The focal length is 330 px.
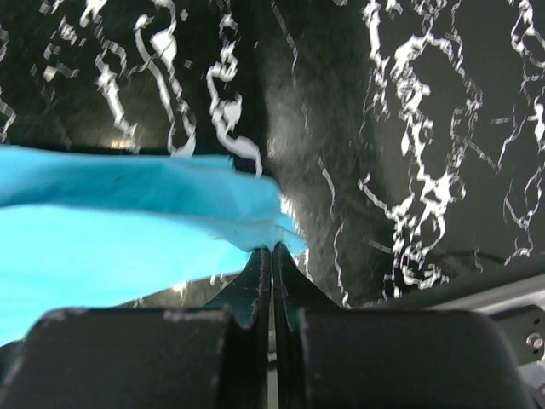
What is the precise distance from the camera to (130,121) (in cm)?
23.8

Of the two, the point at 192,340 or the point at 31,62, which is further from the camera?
the point at 31,62

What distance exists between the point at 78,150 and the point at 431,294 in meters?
0.328

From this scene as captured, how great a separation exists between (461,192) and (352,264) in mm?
112

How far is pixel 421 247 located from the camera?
0.978 feet

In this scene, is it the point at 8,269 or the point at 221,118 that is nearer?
the point at 221,118

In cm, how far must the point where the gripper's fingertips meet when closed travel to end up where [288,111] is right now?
13.4

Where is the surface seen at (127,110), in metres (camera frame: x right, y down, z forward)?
(-0.106, -0.069, 0.235)

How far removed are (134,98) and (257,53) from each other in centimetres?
9.2

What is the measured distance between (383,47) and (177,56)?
14.7cm

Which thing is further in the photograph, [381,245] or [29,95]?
[381,245]

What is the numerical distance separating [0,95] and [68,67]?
5.0cm

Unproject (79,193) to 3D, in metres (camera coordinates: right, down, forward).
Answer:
(-0.151, -0.011, 0.255)

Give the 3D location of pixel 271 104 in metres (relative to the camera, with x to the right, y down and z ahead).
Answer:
(-0.003, -0.076, 0.244)

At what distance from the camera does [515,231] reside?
30.3 centimetres

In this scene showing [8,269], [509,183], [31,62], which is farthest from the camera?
[509,183]

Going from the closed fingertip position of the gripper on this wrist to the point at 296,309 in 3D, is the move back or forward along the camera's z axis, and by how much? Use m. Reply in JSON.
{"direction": "back", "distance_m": 0.071}

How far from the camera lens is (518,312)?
0.332 metres

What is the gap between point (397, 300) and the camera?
0.315 meters

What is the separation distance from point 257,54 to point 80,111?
13.1 cm

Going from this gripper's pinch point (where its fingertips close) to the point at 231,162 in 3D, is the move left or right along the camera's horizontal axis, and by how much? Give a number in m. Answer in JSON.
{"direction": "left", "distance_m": 0.032}

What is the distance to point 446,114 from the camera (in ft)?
0.855

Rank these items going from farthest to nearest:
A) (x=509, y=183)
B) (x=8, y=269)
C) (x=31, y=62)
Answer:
(x=509, y=183) > (x=8, y=269) > (x=31, y=62)

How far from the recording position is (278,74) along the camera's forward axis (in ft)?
0.782

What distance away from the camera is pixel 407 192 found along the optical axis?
0.279 metres

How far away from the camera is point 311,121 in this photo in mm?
251

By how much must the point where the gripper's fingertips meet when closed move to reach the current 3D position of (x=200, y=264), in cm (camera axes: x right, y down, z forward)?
(-6.3, 2.9, 13.6)
